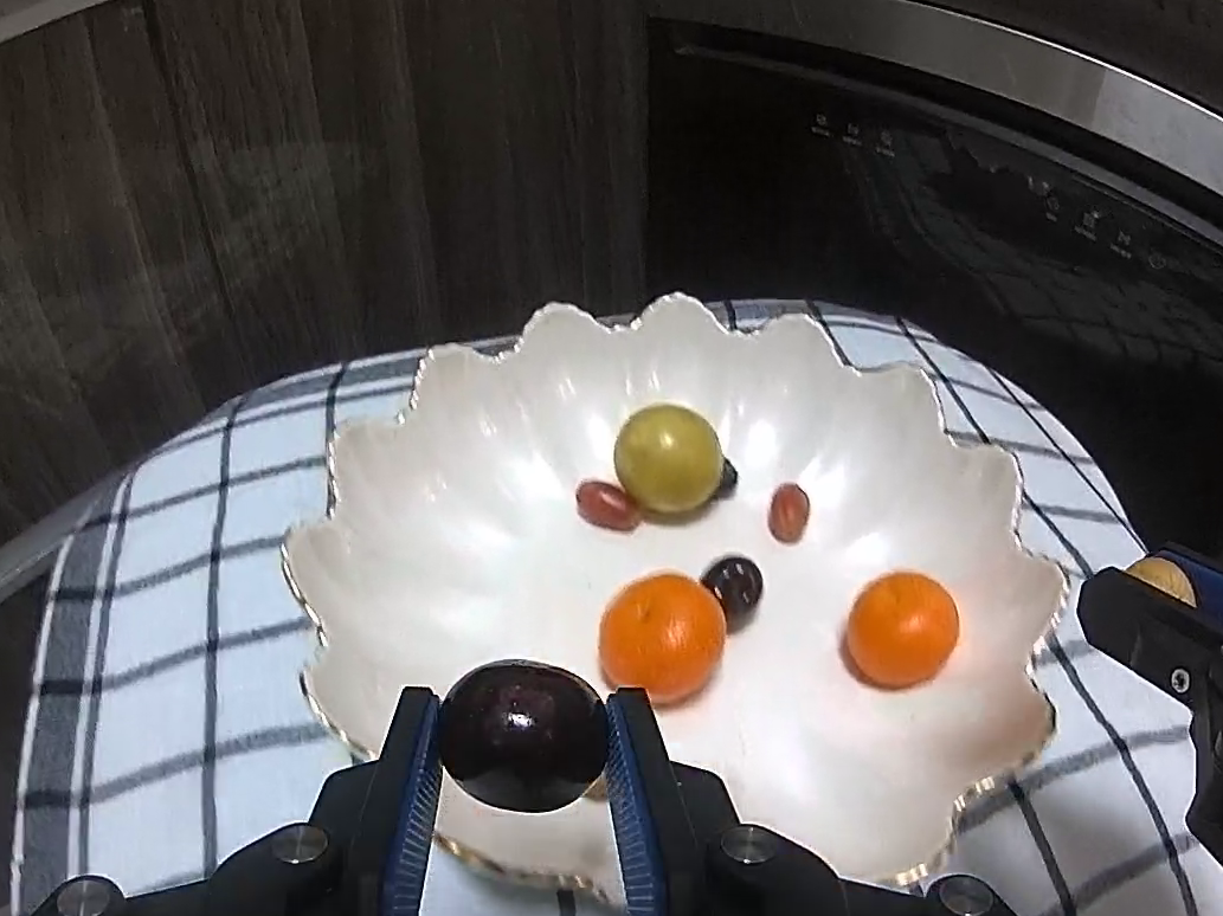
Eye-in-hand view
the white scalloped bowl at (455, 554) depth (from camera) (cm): 31
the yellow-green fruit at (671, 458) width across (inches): 2
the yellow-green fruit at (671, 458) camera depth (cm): 30
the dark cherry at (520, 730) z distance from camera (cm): 11
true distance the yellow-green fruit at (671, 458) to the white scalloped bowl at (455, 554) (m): 0.10
